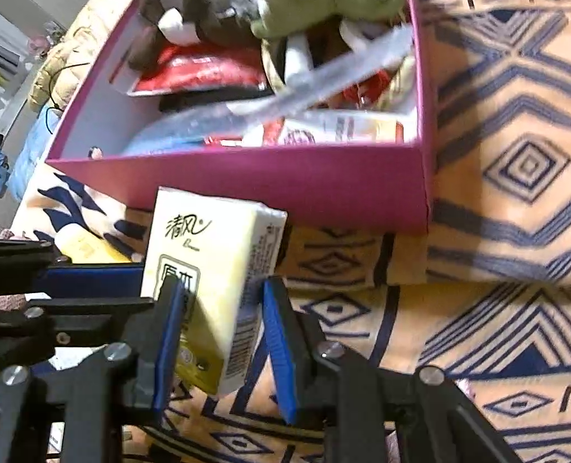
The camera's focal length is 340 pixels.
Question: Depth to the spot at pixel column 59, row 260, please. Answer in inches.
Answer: Roughly 5.5 inches.

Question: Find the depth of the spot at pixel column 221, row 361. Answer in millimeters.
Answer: It's roughly 121 millimeters from the lens.

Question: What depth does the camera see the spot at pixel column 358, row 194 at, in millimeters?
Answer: 168 millimeters or so.

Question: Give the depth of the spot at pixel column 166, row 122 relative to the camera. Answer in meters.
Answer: That's 0.311 meters.

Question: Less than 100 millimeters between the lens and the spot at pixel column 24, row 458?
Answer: yes

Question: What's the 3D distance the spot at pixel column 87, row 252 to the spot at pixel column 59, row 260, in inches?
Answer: Best guess: 7.3 inches.

